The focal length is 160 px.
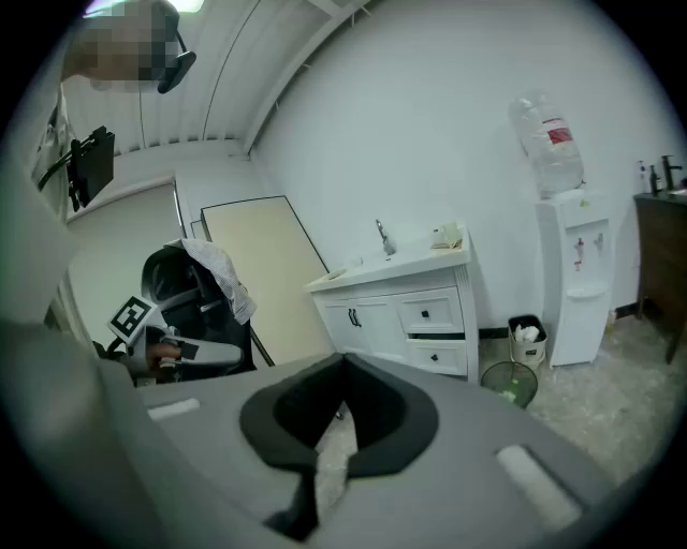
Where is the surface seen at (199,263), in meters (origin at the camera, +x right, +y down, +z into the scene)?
(-0.427, -0.026, 0.380)

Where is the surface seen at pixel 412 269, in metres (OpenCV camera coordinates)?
(0.260, -0.010, 0.594)

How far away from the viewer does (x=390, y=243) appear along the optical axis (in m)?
1.050

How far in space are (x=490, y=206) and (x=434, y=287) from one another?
598mm

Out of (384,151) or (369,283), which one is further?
(384,151)

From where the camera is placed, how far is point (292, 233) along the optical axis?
1.603 metres

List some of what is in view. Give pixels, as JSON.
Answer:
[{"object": "small white bin", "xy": [525, 341]}, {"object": "mesh waste bin", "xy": [510, 381]}, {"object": "water dispenser", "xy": [570, 268]}]

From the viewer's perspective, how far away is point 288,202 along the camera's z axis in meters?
1.711

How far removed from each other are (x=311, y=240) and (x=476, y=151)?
154.8 cm

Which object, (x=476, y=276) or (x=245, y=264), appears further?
(x=245, y=264)

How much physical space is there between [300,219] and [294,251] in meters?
0.404

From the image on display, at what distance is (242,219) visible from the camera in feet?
4.359

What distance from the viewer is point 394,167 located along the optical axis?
2.993ft

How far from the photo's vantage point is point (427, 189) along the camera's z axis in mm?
846

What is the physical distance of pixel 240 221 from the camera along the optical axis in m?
1.320

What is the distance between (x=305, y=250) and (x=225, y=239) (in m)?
0.751

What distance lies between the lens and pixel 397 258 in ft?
3.161

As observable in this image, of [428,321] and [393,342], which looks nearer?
[428,321]
